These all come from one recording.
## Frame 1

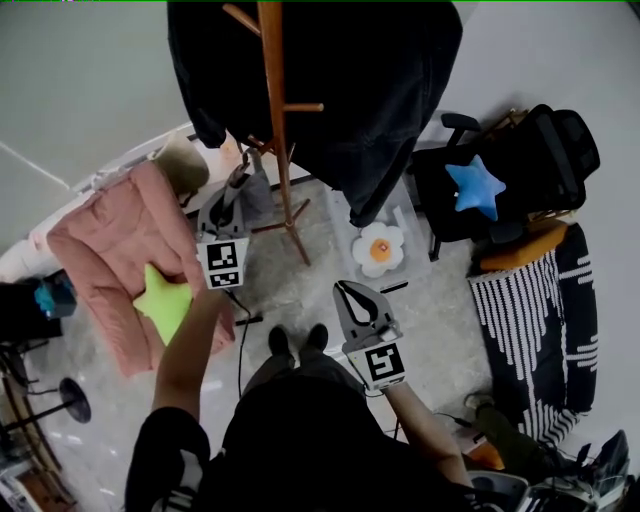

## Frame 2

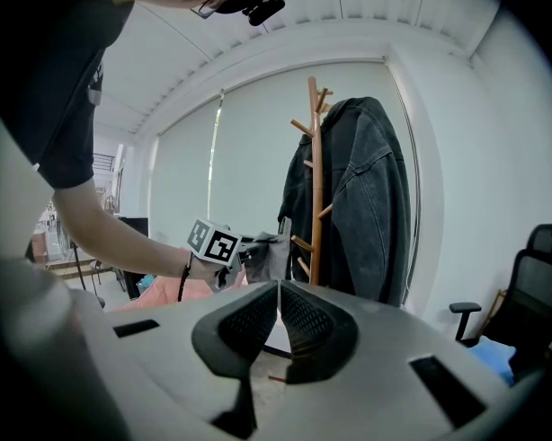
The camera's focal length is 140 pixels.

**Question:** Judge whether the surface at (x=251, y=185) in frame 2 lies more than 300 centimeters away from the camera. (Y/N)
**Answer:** N

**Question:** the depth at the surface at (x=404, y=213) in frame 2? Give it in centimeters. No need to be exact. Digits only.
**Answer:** 19

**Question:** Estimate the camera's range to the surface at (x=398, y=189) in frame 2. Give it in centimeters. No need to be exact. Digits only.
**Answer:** 19

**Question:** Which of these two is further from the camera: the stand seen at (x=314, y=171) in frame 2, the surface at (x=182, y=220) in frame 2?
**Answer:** surface at (x=182, y=220) in frame 2

